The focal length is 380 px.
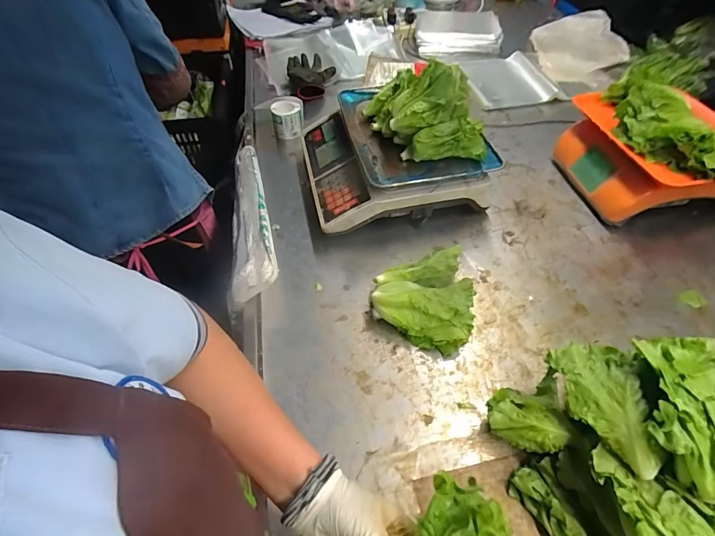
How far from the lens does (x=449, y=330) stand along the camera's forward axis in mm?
542

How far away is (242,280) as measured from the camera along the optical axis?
562mm

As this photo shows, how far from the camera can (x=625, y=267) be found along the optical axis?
25.47 inches

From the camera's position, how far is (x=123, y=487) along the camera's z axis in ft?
0.607

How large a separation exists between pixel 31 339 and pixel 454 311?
18.79 inches

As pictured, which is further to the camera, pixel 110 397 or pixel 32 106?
pixel 32 106

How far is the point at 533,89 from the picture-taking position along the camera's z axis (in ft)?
3.805

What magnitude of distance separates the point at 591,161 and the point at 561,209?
0.103 m

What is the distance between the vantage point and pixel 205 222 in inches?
32.08

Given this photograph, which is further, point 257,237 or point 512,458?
point 257,237

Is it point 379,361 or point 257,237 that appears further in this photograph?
point 257,237

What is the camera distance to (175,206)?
2.184ft

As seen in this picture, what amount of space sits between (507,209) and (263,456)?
1.997 feet

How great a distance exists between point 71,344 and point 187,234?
595 millimetres

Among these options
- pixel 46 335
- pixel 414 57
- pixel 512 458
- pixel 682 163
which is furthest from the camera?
pixel 414 57

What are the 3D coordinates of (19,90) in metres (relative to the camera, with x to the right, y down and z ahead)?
(-0.476, -0.249, 0.536)

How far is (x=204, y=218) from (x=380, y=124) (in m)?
0.413

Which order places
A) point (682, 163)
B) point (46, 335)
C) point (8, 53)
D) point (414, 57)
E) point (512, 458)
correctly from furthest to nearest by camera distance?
point (414, 57) → point (682, 163) → point (8, 53) → point (512, 458) → point (46, 335)

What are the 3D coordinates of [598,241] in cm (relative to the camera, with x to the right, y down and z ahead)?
(42.8, -4.7, 67.8)

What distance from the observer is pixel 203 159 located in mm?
1062

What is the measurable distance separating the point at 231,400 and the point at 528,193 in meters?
0.670

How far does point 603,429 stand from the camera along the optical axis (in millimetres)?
372

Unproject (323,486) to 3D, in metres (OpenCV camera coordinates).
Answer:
(-0.030, 0.190, 0.331)
